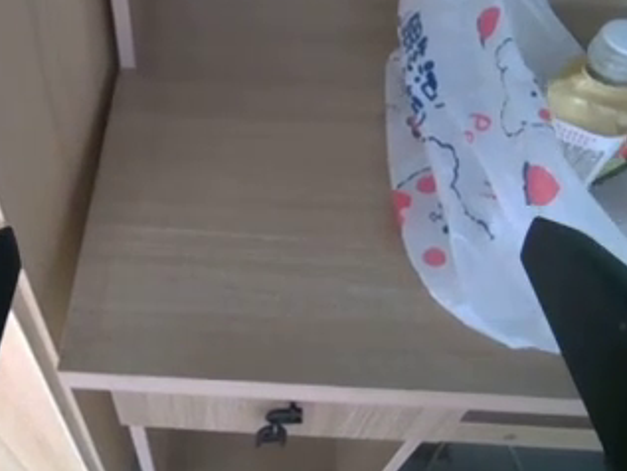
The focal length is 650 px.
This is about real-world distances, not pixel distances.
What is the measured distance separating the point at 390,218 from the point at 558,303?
0.455m

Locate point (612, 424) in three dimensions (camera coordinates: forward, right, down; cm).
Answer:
(11.1, 4.6, 3.0)

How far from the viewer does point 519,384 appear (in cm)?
50.3

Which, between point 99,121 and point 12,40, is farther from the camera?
point 99,121

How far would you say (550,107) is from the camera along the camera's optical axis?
1.633ft

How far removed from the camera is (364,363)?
1.615 ft

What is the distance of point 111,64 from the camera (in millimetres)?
633

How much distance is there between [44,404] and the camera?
593 mm

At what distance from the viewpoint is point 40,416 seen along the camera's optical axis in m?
0.625

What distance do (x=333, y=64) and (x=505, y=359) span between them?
1.123ft

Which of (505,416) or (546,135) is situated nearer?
(546,135)

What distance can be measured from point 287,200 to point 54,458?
0.430m

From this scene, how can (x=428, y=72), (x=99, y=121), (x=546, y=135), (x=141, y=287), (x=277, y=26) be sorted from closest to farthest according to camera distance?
(x=546, y=135) → (x=141, y=287) → (x=428, y=72) → (x=99, y=121) → (x=277, y=26)

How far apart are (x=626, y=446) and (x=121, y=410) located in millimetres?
504

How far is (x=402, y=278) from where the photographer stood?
1.787ft

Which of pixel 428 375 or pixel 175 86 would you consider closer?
pixel 428 375

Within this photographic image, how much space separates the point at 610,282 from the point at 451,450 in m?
1.180

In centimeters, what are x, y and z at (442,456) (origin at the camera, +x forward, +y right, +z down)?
(120.5, 22.0, 39.3)

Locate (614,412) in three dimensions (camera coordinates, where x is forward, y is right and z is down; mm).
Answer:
(111, 46, 28)

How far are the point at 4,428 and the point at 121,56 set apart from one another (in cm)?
40.8

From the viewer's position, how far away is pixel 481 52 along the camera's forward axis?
513mm

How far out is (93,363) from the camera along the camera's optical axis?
1.499 ft

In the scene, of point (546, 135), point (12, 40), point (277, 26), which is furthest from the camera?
point (277, 26)
